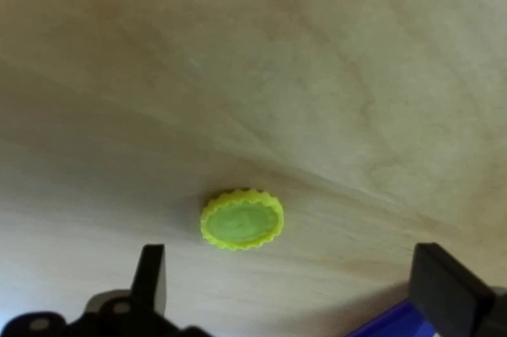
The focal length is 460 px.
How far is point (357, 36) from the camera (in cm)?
12.2
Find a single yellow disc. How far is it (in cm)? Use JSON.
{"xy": [243, 220], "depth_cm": 17.3}
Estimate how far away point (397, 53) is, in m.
0.126
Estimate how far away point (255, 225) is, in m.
0.177
